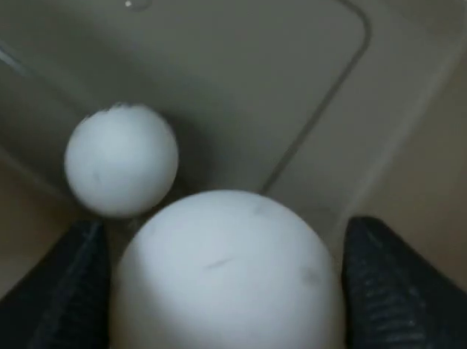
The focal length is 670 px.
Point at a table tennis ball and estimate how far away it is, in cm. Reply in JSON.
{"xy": [226, 284], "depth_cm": 9.6}
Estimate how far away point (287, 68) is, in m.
0.27
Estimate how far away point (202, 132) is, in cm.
26.6
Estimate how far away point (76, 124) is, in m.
0.26
